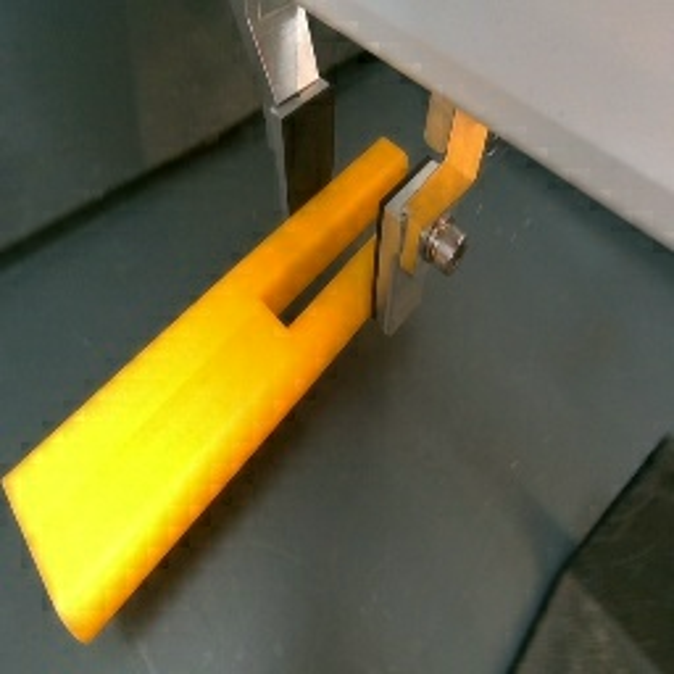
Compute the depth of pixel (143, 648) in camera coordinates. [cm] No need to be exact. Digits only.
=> 11
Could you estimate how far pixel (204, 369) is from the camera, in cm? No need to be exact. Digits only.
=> 12
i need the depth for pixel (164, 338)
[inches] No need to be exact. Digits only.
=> 5
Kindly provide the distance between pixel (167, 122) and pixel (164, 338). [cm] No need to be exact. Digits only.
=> 11
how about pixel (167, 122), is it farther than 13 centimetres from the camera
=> Yes.
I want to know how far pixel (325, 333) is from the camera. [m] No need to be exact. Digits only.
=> 0.13
